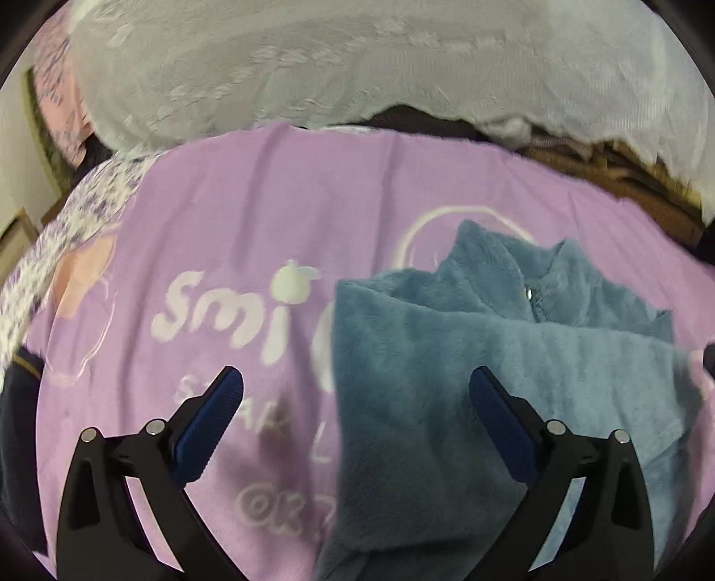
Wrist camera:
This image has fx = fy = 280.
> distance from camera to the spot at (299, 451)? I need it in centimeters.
The depth of the spot at (299, 451) is 13.3 cm.
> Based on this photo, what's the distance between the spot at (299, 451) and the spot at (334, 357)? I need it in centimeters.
The distance from the spot at (299, 451) to the spot at (334, 357) is 6.0 cm.
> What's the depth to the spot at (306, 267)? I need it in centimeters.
Measured from the camera, the spot at (306, 267) is 21.5 cm away.
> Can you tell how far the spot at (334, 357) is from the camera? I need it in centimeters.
Along the camera's viewing axis, the spot at (334, 357) is 16.3 cm out.
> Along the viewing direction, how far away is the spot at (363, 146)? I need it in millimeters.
The spot at (363, 146) appears at a camera distance of 326 mm.
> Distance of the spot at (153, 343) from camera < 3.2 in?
nope
